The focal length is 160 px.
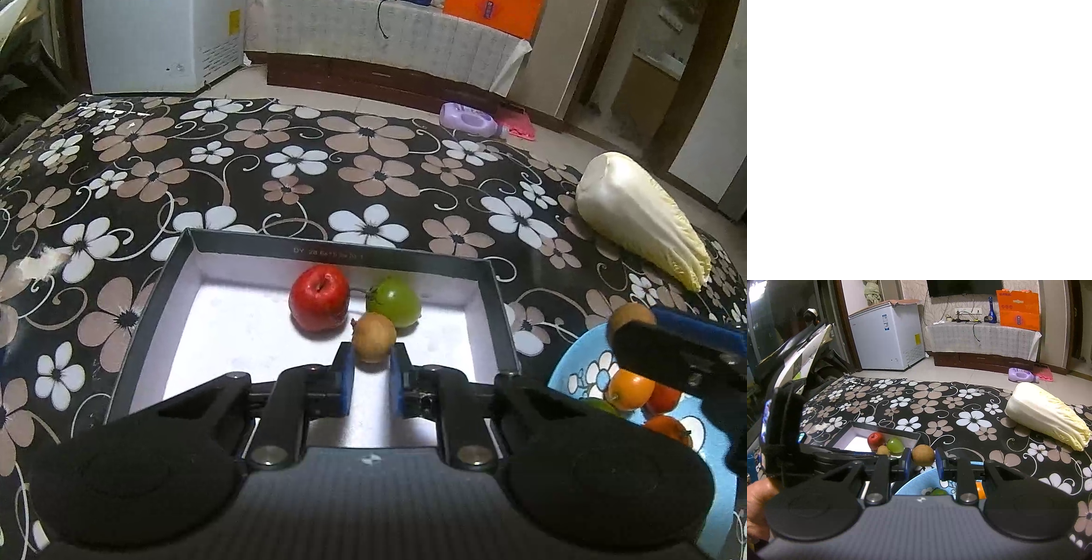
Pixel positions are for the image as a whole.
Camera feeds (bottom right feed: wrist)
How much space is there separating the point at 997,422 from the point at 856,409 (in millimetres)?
387

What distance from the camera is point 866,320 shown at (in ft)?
5.561

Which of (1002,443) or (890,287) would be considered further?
(890,287)

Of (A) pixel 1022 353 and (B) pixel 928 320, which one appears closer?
(A) pixel 1022 353

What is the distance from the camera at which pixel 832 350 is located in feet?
3.822

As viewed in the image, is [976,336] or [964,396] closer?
[964,396]

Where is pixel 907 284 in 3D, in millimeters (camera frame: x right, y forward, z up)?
(-206, 1729, 1832)

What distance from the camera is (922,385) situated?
0.511m

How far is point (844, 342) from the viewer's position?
2.042 meters

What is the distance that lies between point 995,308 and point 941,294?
70.2cm

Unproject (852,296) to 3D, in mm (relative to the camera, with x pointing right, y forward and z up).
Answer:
(-1025, 1747, 1715)

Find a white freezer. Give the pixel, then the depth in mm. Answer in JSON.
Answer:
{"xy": [888, 338], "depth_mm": 1721}

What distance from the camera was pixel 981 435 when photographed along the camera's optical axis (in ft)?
0.973

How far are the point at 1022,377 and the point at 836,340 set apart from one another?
2.457 meters

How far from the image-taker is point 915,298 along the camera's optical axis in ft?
6.010

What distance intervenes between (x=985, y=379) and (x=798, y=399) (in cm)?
157.6

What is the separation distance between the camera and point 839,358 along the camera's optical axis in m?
1.258

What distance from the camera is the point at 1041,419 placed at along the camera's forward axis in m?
0.234
